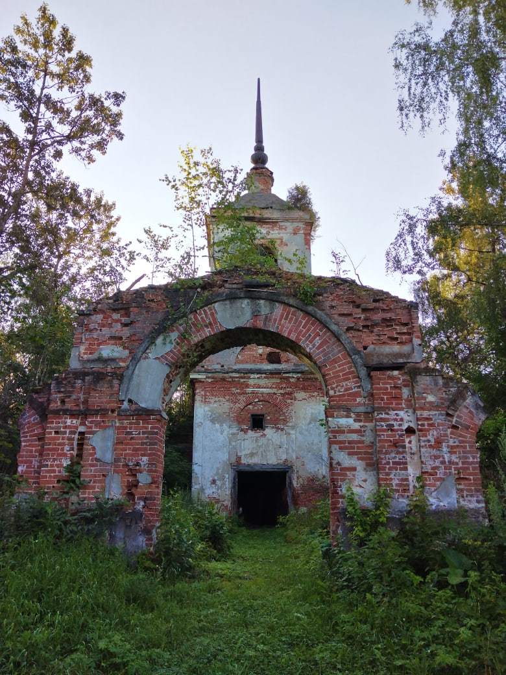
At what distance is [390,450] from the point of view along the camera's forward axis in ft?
22.3

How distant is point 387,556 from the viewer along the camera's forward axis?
217 inches

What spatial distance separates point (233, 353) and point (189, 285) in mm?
8698

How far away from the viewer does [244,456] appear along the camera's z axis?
50.0 ft

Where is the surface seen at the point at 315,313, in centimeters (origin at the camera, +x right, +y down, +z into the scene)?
(87, -33, 754)

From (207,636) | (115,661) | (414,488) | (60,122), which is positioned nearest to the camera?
(115,661)

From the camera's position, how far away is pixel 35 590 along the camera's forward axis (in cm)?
492

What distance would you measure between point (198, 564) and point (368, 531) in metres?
2.49

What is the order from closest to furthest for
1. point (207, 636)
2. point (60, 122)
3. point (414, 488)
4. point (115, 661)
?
1. point (115, 661)
2. point (207, 636)
3. point (414, 488)
4. point (60, 122)

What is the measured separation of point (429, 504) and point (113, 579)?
3.72 meters

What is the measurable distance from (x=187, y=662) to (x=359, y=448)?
11.3ft

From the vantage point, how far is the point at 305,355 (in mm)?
7645

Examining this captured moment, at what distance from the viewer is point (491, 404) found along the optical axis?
15.6 m

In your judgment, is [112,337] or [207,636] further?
[112,337]

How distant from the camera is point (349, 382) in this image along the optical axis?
23.6 feet

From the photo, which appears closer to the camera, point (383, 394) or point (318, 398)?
point (383, 394)

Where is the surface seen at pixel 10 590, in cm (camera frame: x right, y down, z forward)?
(-213, 223, 478)

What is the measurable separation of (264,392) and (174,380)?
8.38m

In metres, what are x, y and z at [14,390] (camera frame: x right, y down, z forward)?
(-7.25, 1.61, 16.50)

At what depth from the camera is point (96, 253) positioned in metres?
19.4

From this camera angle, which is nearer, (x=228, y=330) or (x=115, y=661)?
(x=115, y=661)

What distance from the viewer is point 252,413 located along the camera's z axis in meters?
15.7

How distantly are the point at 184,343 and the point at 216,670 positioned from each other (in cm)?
425
